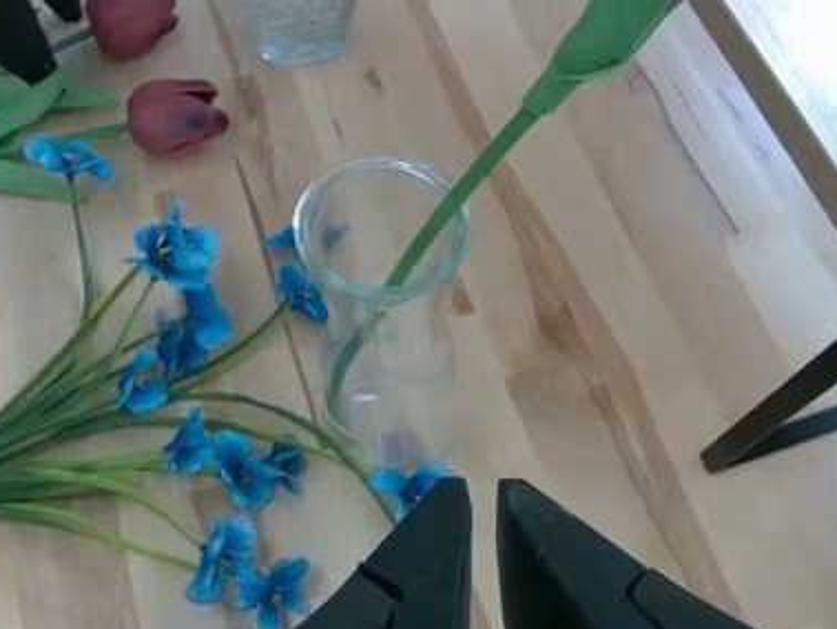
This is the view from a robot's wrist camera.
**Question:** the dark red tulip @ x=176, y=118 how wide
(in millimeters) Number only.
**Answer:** 41

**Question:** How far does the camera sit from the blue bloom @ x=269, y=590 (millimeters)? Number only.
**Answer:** 271

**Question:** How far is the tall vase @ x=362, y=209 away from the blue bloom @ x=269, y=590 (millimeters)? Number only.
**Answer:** 149

